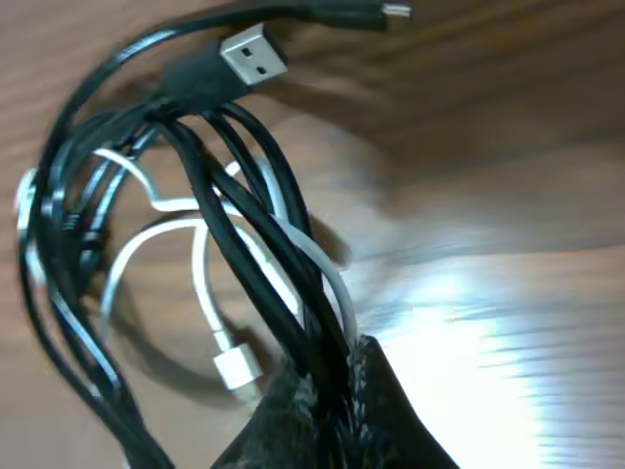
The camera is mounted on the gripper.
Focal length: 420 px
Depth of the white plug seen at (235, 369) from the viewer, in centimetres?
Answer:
about 16.4 cm
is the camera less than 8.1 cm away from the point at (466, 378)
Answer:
nope
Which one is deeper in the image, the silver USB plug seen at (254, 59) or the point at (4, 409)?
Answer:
the point at (4, 409)
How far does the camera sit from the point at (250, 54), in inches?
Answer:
about 4.7 in
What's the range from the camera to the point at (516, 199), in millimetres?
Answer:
about 120 mm
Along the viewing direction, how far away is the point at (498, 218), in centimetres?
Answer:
about 12.3 cm
